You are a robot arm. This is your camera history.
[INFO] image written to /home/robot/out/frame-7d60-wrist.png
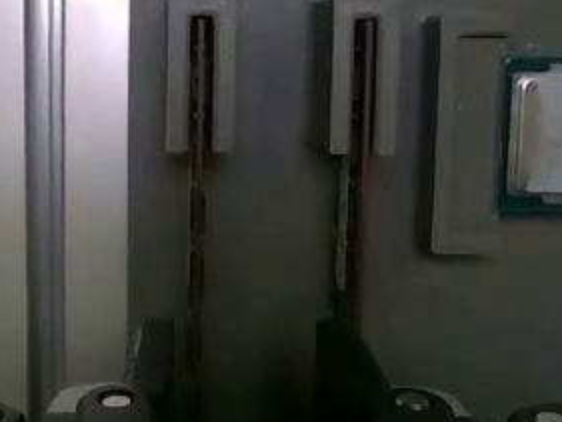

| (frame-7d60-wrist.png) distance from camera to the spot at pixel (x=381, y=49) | 174 mm. |
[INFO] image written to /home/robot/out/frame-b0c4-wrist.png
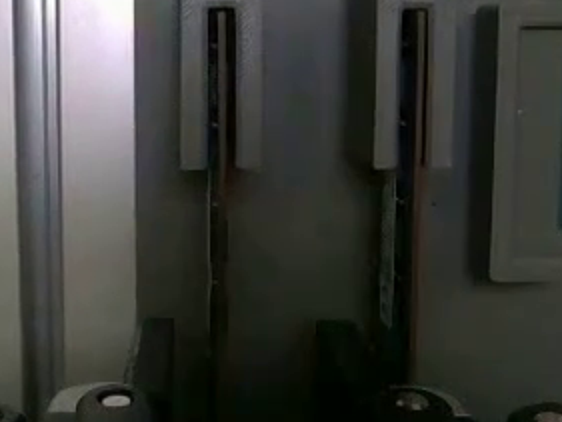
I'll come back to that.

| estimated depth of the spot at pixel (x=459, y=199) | 173 mm. |
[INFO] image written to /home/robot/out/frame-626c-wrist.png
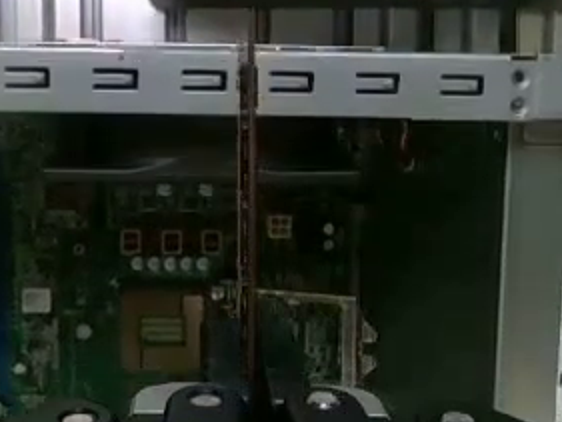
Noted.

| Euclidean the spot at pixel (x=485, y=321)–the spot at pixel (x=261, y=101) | 100 mm. |
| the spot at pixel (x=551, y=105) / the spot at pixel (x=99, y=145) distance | 204 mm. |
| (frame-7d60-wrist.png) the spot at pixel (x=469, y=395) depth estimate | 214 mm. |
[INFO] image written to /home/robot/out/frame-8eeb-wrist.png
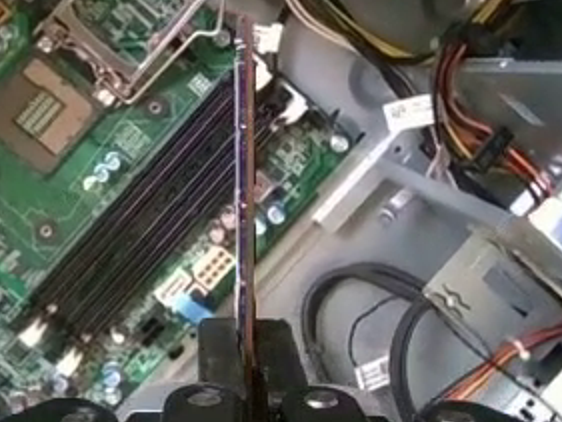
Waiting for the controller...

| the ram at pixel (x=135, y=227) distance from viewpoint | 353 mm. |
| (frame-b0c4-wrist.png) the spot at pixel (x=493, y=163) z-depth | 171 mm. |
